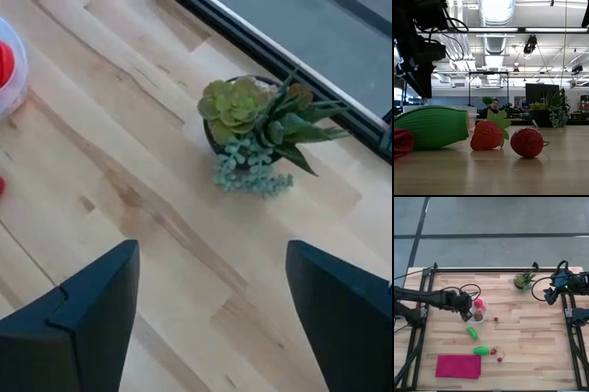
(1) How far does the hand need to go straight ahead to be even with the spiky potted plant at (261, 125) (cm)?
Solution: About 24 cm
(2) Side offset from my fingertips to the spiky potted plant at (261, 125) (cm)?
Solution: Right: 6 cm
